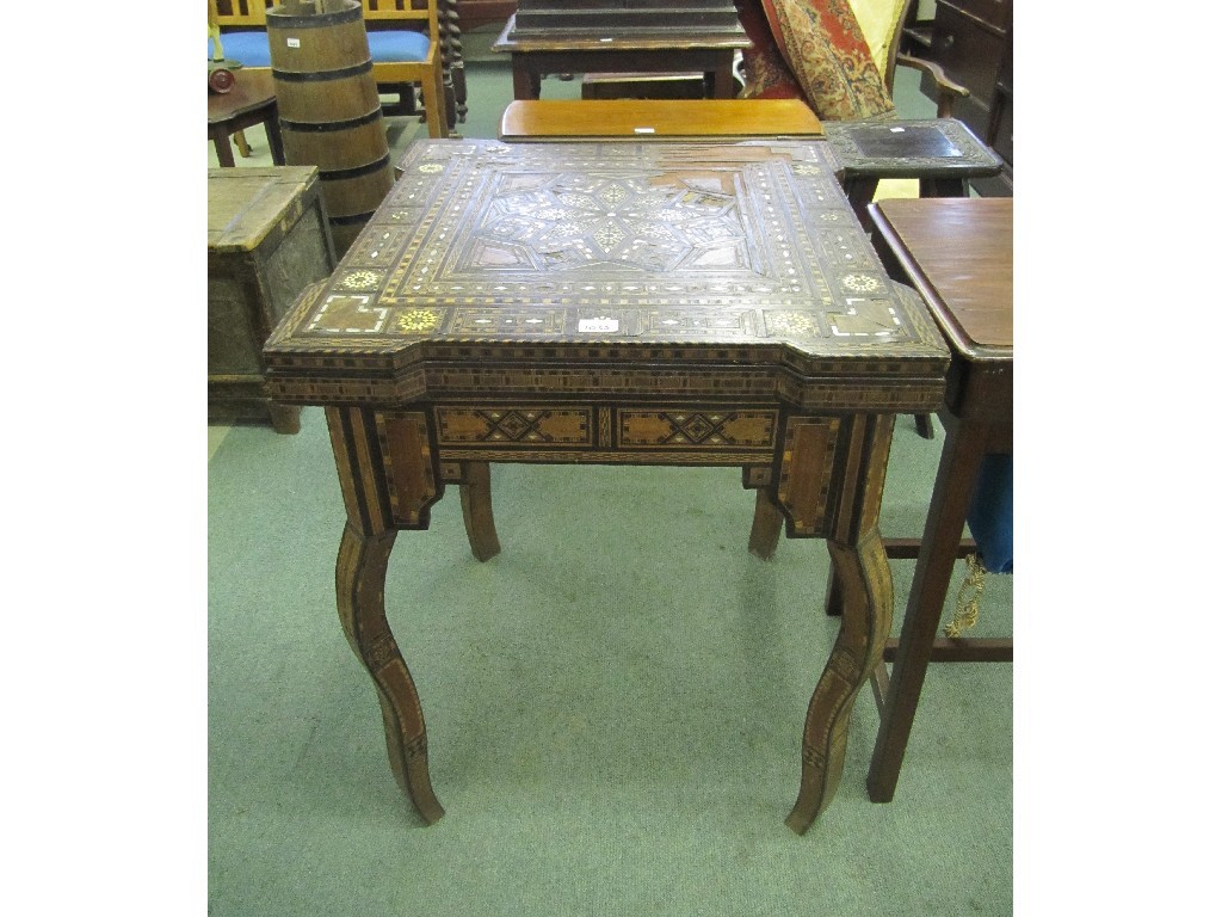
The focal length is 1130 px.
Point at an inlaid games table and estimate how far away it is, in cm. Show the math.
Pixel: (611, 369)
Endpoints: (264, 350), (944, 385)
Size in pixels = sqrt((944 - 264)^2 + (385 - 350)^2) = 681 px
Actual size: about 76.5 cm
Distance = focal length * actual size / size in pixels = 1130 * 76.5 / 681 = 126.9 cm
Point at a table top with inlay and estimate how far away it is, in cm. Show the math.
Pixel: (618, 274)
Endpoints: (301, 303), (921, 308)
Size in pixels = sqrt((921 - 301)^2 + (308 - 303)^2) = 620 px
Actual size: about 73.3 cm
Distance = focal length * actual size / size in pixels = 1130 * 73.3 / 620 = 133.6 cm
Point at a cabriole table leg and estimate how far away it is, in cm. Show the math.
Pixel: (371, 617)
Endpoints: (332, 408), (430, 823)
Size in pixels = sqrt((430 - 332)^2 + (823 - 408)^2) = 426 px
Actual size: about 51.8 cm
Distance = focal length * actual size / size in pixels = 1130 * 51.8 / 426 = 137.4 cm
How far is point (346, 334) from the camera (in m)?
1.203
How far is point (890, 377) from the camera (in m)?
1.163
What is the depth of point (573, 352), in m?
1.192
